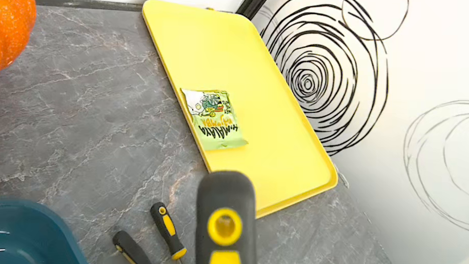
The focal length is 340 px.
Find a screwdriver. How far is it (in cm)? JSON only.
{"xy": [161, 214], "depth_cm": 38.6}
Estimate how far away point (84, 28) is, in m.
0.49
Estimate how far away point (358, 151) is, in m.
0.68
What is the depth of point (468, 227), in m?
0.56
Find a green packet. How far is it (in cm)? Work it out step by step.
Position in the image: (209, 105)
Edge pixels: (205, 90), (225, 148)
Size in the image = √((225 - 205)² + (148 - 90)²) = 61 px
Physical size ≈ 9.1 cm
Depth = focal length · physical size / size in the image = 340 · 9.1 / 61 = 50.7 cm
